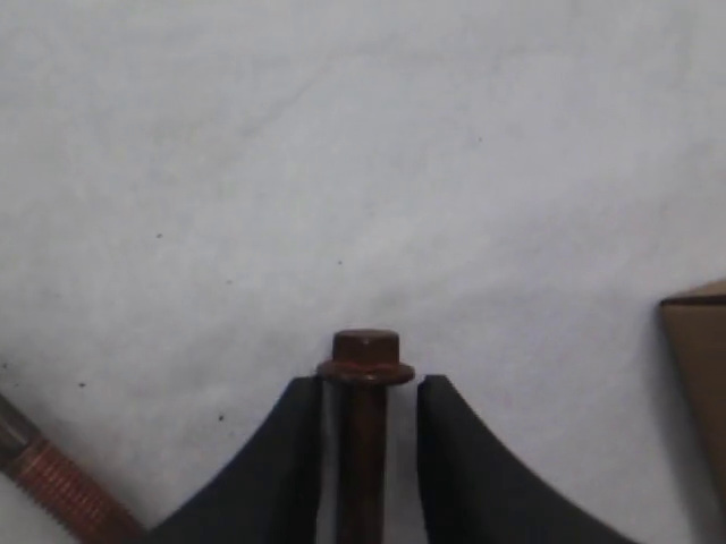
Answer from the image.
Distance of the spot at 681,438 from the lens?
Close to 128 mm.
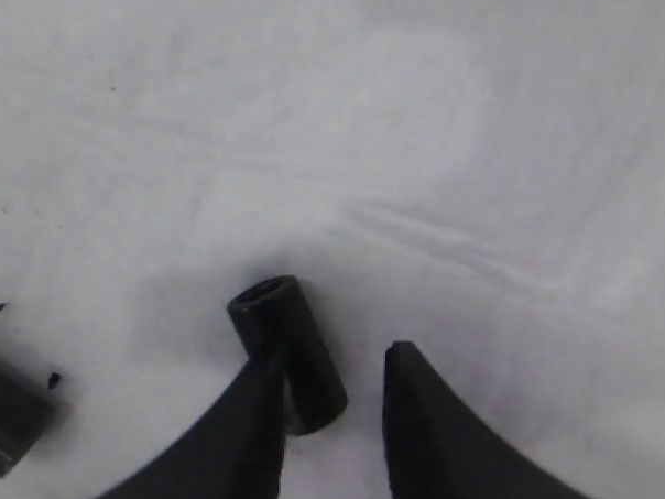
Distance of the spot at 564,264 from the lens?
Close to 135 mm.
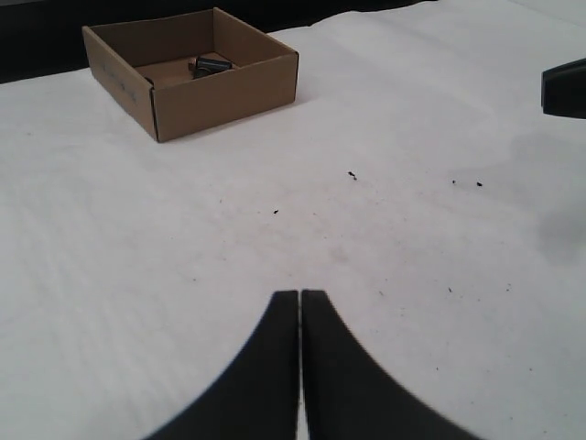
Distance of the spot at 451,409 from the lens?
Close to 220 mm.
